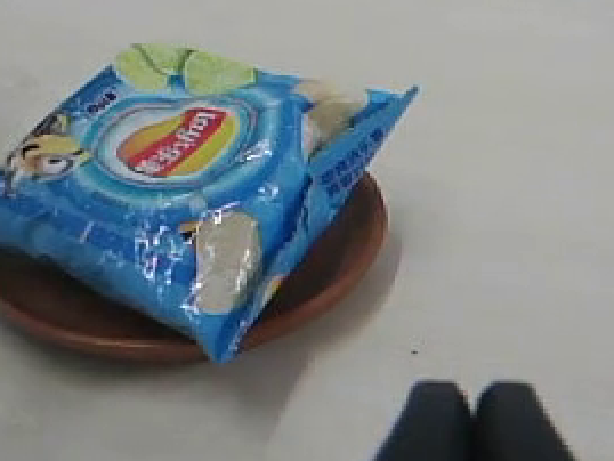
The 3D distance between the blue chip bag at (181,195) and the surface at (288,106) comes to 5.9 centimetres.
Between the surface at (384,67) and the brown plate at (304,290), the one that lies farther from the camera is the surface at (384,67).
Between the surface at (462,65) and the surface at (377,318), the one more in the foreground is the surface at (377,318).
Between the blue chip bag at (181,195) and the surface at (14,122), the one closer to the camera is the blue chip bag at (181,195).
